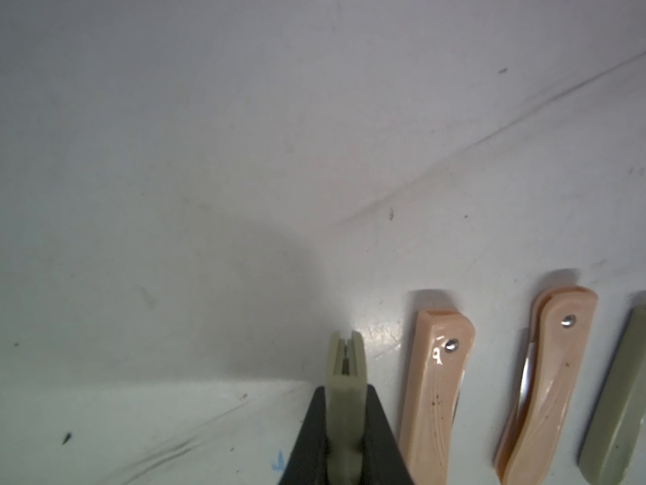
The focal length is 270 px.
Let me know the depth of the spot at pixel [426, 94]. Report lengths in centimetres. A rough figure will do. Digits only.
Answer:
8
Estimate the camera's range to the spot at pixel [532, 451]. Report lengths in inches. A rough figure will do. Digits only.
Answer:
5
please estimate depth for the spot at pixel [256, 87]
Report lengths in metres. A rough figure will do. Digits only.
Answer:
0.07
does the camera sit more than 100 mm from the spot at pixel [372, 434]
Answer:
No
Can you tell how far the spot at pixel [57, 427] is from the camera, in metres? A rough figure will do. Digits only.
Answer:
0.09
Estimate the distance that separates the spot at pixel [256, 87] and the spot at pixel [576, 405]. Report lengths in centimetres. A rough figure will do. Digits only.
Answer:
19
